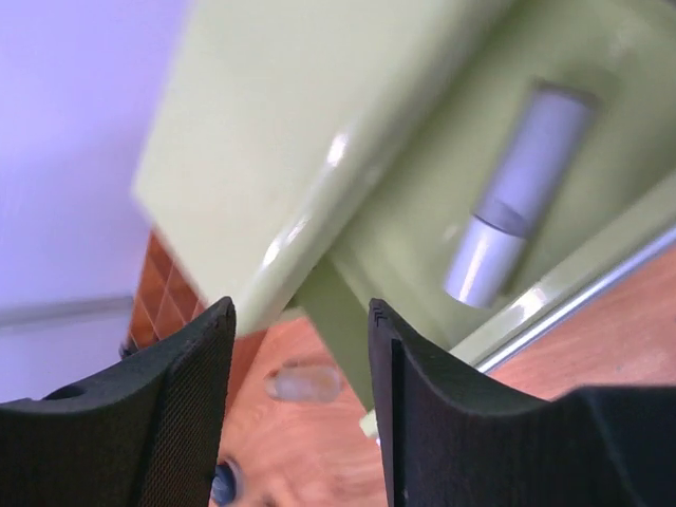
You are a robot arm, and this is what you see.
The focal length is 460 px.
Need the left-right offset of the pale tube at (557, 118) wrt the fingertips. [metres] right by 0.122
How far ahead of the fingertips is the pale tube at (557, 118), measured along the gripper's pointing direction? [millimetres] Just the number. 113
